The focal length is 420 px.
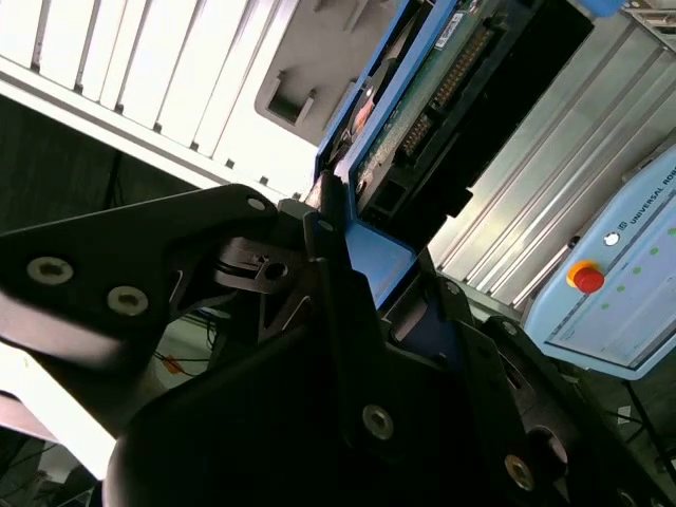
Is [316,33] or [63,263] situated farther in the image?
[316,33]

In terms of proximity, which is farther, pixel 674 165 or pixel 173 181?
pixel 173 181

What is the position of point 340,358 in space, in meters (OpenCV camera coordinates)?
(0.001, 0.019, 0.074)

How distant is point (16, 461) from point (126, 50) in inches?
82.21

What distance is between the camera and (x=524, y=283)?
53.2cm

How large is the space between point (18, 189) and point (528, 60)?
163.2cm

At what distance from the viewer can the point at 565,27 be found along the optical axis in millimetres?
108

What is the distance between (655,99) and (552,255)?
19.2 centimetres

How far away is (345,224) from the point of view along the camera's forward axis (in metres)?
0.132

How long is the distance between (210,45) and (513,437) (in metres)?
0.415

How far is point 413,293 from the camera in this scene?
131mm

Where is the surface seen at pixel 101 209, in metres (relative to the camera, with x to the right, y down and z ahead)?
(-0.769, -0.135, 1.359)

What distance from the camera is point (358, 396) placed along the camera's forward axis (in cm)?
6.8

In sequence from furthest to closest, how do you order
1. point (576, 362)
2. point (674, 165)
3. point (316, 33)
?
1. point (576, 362)
2. point (674, 165)
3. point (316, 33)

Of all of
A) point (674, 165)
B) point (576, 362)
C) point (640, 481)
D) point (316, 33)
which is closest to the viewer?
point (640, 481)

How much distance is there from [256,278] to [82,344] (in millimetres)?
47

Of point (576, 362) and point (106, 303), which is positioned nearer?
point (106, 303)

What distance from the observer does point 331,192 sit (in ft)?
0.474

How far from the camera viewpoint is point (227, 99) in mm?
414

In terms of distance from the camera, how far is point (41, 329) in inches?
2.50

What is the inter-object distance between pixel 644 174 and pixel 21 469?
94.56 inches

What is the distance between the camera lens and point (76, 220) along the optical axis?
78 mm

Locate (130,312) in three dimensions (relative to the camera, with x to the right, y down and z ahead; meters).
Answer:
(-0.033, 0.010, 0.067)
